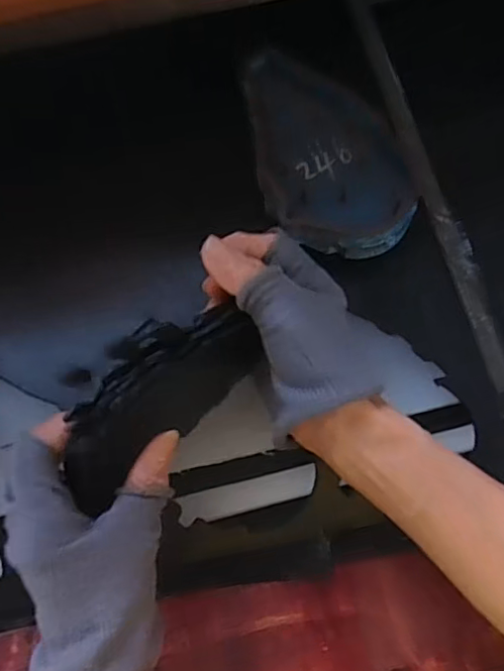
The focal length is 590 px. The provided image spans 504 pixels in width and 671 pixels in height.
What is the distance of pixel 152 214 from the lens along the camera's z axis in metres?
0.448

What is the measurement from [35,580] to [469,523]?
20.5 cm

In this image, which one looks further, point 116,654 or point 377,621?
point 377,621

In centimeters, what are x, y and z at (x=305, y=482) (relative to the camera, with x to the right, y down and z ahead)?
(3.3, 9.1, 35.7)

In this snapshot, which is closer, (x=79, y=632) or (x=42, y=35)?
(x=79, y=632)

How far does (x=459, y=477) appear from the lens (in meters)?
0.282

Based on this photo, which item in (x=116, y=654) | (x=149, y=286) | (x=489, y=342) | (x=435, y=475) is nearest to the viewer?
(x=116, y=654)

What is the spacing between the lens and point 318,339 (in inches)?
11.21

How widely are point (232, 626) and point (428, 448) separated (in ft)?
0.651

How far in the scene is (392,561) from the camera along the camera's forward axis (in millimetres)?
397

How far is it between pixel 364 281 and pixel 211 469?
15.7cm

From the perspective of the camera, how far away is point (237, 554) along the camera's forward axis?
15.38 inches

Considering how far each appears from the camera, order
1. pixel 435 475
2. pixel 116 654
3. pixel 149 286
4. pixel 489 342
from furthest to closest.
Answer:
pixel 149 286 > pixel 489 342 > pixel 435 475 > pixel 116 654

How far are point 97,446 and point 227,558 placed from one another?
0.165m

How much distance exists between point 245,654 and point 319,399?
20.8cm

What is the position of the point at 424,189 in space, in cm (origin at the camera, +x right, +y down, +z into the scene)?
(12.0, -10.1, 40.9)

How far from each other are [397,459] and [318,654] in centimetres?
17.5

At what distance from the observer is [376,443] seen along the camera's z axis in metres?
0.287

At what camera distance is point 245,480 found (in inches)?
14.40

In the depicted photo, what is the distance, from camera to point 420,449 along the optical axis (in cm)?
28.5

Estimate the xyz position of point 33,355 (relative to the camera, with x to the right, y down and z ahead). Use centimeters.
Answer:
(-14.2, 1.3, 38.7)

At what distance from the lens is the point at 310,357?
0.282 metres
